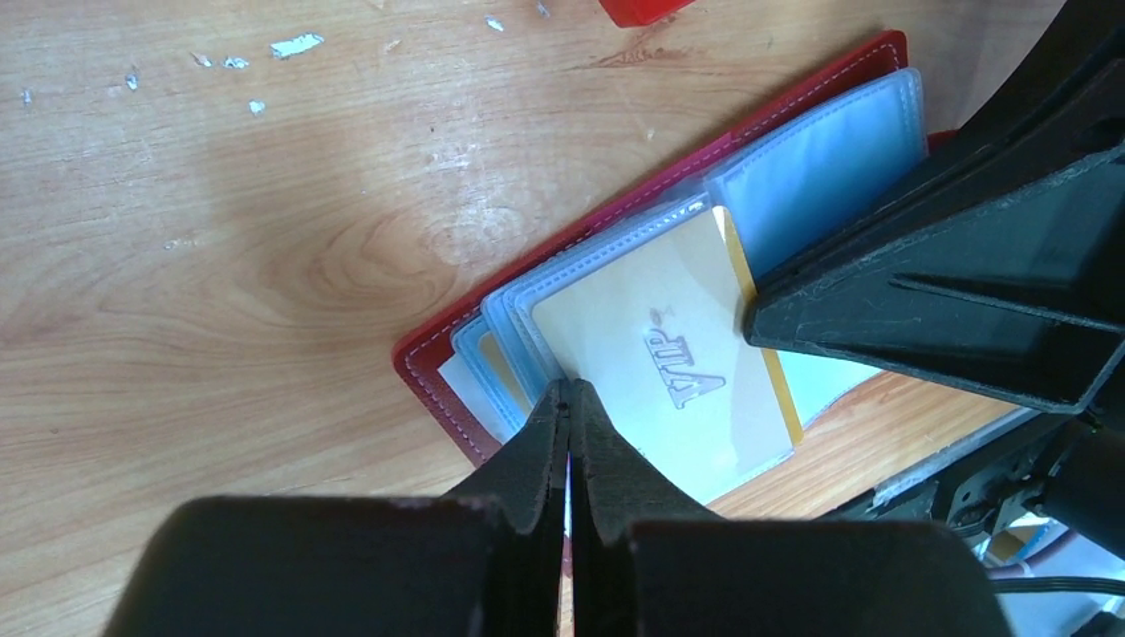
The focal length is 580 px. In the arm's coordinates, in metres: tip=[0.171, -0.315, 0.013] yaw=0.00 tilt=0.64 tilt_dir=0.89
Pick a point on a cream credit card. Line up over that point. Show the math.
Cream credit card: at (638, 325)
Spot straight below the gripper: (551, 373)
Offset right in the picture ≈ 0.017 m
Offset up in the picture ≈ 0.018 m
Picture right, in the arm's axes = (cos(yaw), sin(yaw)) = (cos(0.00), sin(0.00)) = (1.000, 0.000)
Picture up, in the arm's axes = (-sin(yaw), cos(yaw)) = (0.000, 1.000)
Move = offset right × picture right + offset up × picture up = 0.017 × (1.000, 0.000) + 0.018 × (0.000, 1.000) = (0.017, 0.018) m
Target = tip + move = (0.171, -0.315) + (0.017, 0.018) = (0.188, -0.297) m
Length of the move = √(0.017² + 0.018²) = 0.025 m
Lined up before moving (within 0.02 m)? 0.025 ≥ 0.02, so no
